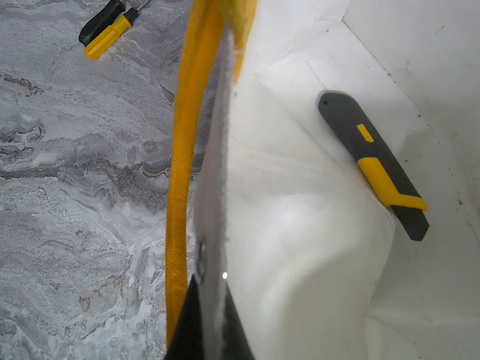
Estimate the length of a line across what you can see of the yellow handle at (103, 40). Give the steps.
True size ≈ 7.4 cm
Edges: (86, 56), (127, 19)
Apparent size = √((127 − 86)² + (56 − 19)²) = 55 px
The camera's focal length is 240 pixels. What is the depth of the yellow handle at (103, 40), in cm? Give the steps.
Distance = focal length × true size / apparent size = 240 × 7.4 / 55 = 32.3 cm
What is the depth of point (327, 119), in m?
0.261
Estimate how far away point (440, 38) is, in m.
0.205
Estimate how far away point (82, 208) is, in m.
0.307
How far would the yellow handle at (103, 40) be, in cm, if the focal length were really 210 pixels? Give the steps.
Distance = focal length × true size / apparent size = 210 × 7.4 / 55 = 28.3 cm
